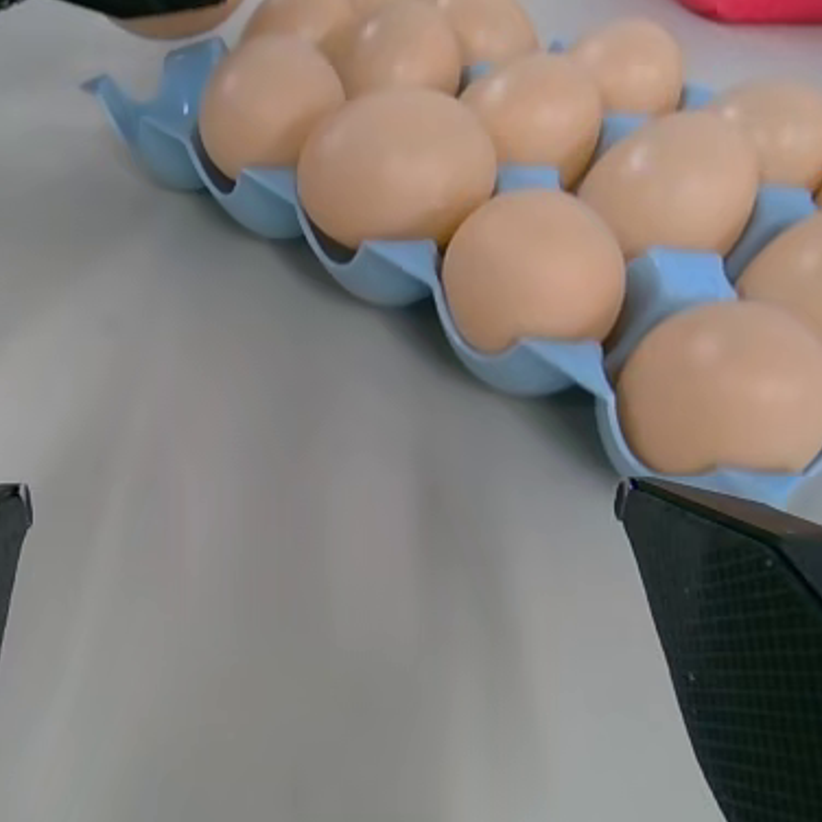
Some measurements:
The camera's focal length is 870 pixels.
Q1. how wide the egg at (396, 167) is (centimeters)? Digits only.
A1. 5.1

